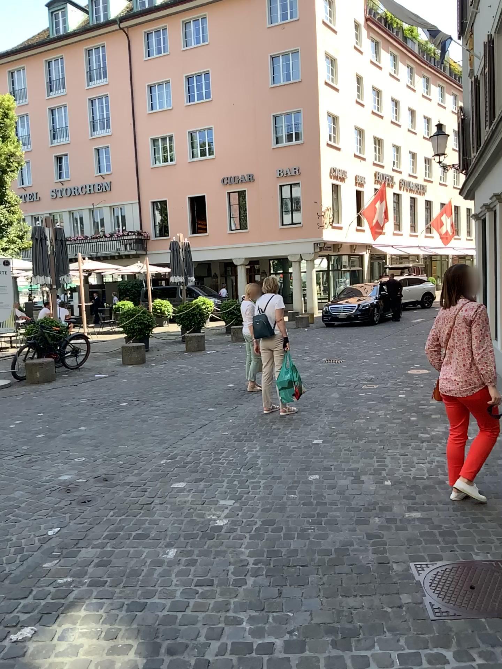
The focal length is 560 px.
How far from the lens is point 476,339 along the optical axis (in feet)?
11.7

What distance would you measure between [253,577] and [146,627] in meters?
0.62

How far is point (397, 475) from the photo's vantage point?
4.34 m

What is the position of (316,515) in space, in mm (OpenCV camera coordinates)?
(429, 1217, 3723)

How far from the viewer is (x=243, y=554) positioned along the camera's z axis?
10.6ft

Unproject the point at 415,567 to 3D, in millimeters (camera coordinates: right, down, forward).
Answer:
(868, 1244, 2959)

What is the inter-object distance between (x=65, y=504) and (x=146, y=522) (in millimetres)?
791

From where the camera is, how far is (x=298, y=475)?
450 cm

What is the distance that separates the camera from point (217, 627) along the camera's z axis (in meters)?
2.58

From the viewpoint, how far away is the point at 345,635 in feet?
8.03

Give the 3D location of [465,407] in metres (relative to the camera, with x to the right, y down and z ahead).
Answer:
(1.43, 0.50, 3.73)

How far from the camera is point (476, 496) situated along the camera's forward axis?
372 centimetres

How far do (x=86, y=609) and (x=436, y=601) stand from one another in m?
1.71

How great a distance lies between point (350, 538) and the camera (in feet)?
11.0

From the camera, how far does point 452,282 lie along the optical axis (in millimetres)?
3609
